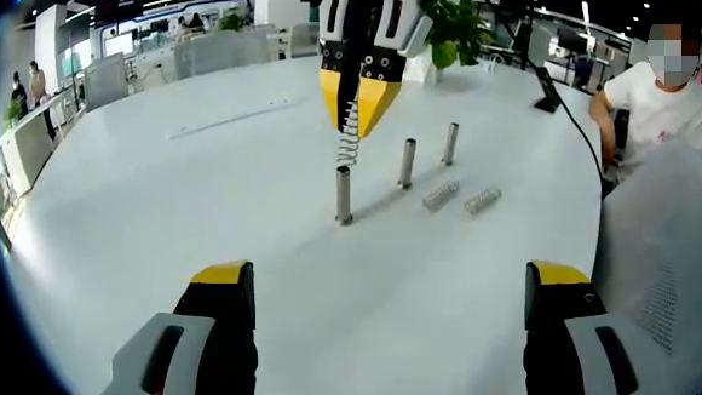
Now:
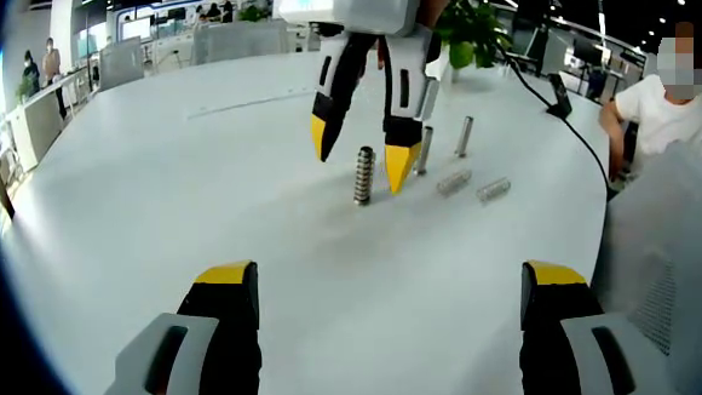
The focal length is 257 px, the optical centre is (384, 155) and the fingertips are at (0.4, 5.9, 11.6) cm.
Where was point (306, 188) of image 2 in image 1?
[291, 209]
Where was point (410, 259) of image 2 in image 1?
[399, 276]
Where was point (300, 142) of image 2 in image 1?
[285, 158]
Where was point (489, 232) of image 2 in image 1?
[481, 242]
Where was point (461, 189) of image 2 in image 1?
[448, 201]
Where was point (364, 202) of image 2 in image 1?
[348, 222]
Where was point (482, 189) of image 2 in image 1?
[470, 201]
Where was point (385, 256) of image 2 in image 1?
[374, 273]
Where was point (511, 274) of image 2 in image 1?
[507, 280]
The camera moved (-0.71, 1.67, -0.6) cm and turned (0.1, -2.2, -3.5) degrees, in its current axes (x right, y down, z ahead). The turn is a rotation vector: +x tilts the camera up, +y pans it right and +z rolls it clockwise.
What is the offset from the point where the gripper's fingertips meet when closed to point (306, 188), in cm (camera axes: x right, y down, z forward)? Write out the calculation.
Match in image 1: (291, 209)
Lens distortion: too large to triangulate
Depth ≈ 25.8 cm
Right of the camera ≈ -8.2 cm
Down from the camera ≈ 3.4 cm
From the fingertips = (right, down, depth) - fingertips = (-8.2, 3.4, 25.8) - (0.4, 5.9, 11.6) = (-8.6, -2.5, 14.2) cm
Is that point where the fingertips would close? no
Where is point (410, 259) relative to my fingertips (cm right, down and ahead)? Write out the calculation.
Match in image 1: (399, 276)
Lens distortion: too large to triangulate
Depth ≈ 19.5 cm
Right of the camera ≈ 2.1 cm
Down from the camera ≈ 8.4 cm
From the fingertips = (right, down, depth) - fingertips = (2.1, 8.4, 19.5) - (0.4, 5.9, 11.6) = (1.7, 2.5, 7.9) cm
Is that point where the fingertips would close? no
